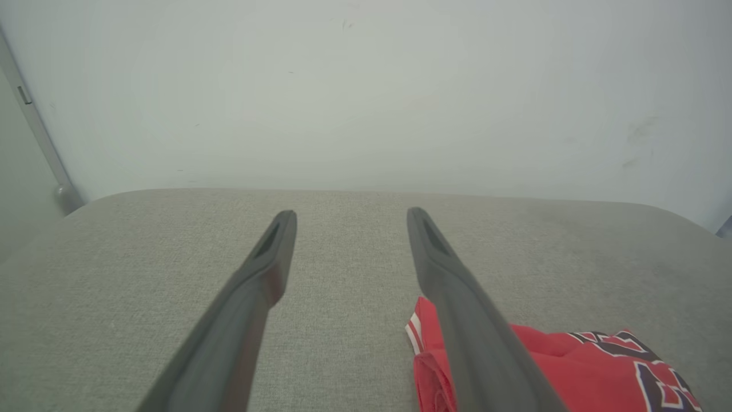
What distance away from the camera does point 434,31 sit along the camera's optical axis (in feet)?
1.75

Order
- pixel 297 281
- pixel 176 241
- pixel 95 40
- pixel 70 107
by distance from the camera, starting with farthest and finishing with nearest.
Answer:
pixel 70 107, pixel 95 40, pixel 176 241, pixel 297 281

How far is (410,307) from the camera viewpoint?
0.27m

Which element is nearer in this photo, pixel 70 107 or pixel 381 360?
pixel 381 360

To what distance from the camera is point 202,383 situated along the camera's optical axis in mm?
51

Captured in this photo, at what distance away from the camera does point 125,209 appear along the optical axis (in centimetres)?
39.7

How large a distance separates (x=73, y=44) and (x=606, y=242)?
989mm

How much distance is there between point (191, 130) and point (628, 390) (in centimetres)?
76.1

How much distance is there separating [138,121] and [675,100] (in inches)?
48.60

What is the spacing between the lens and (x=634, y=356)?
212 millimetres

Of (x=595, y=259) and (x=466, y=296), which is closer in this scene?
(x=466, y=296)

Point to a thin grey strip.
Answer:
(34, 126)

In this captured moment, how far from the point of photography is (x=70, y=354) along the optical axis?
0.692 feet

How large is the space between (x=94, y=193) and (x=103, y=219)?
1.501 feet

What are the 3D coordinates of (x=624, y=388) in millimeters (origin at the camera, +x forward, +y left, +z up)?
(179, -178, -132)

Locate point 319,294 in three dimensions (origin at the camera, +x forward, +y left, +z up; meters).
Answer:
(0.280, 0.045, -0.098)

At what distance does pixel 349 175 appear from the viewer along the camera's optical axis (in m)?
0.68

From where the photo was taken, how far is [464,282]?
0.237 ft
